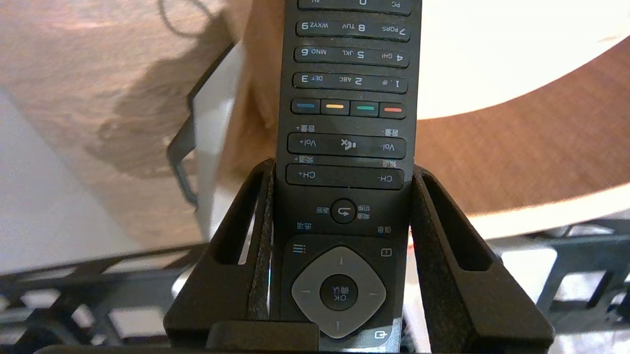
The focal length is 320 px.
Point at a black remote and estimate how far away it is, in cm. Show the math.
Location: (351, 44)
Opposite edges: (276, 169), (411, 177)
Span in the image = √((411 - 276)² + (177 - 169)²) = 135 px
True span ≈ 4.2 cm
Distance = focal length × true span / span in the image = 320 × 4.2 / 135 = 10.0 cm
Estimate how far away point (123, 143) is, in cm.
81.7
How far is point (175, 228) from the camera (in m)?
1.026
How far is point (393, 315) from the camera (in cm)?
9.9
